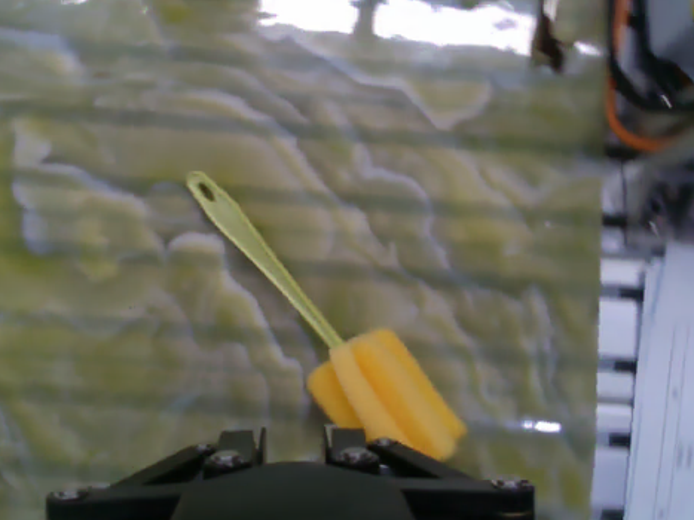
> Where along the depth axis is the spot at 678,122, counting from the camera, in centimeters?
About 34.6 cm.
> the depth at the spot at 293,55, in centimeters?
Looks like 39.1 cm.
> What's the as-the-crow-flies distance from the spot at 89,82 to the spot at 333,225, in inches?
About 6.4 in apart.
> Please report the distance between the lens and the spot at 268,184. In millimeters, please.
Around 382 mm.
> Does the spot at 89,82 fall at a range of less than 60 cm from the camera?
Yes
